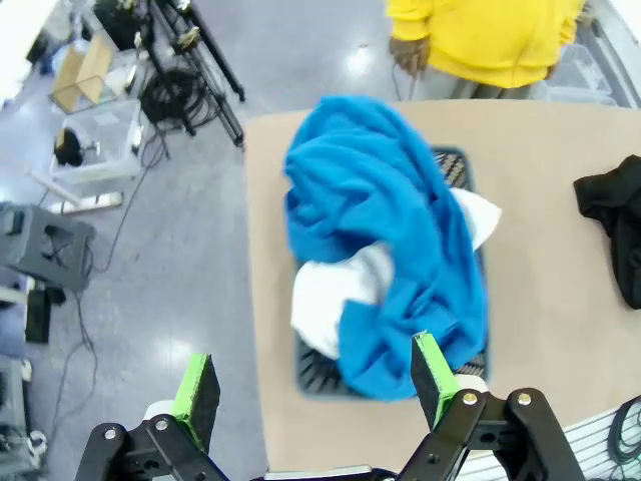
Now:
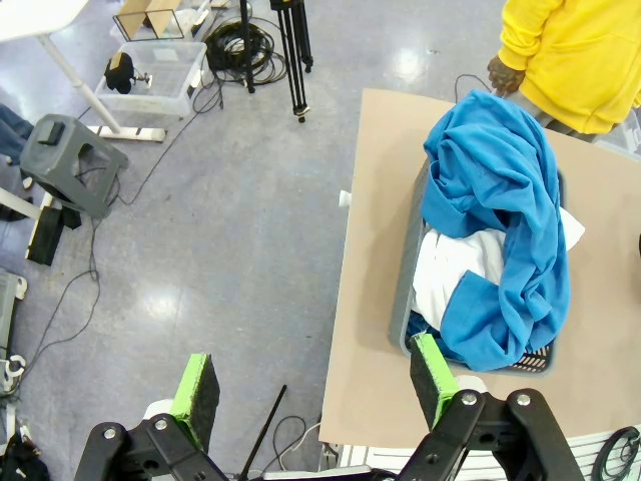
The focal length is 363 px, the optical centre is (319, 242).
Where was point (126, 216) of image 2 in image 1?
[104, 283]
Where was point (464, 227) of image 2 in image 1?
[340, 250]
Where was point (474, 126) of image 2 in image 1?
[314, 141]
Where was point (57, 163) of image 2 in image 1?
[25, 251]
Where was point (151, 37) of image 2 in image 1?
[89, 105]
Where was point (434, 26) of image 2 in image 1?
[359, 19]
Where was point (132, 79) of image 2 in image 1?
[81, 150]
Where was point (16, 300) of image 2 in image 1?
[24, 382]
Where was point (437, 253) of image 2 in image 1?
[314, 284]
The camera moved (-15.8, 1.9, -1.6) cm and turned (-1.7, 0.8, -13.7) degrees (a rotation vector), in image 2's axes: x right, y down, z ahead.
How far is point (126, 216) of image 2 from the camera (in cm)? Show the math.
Match in image 1: (104, 283)
Lens distortion: too large to triangulate
Estimated depth ≈ 146.6 cm
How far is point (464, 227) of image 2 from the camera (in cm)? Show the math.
Match in image 1: (340, 250)
Lens distortion: too large to triangulate
Estimated depth ≈ 40.8 cm
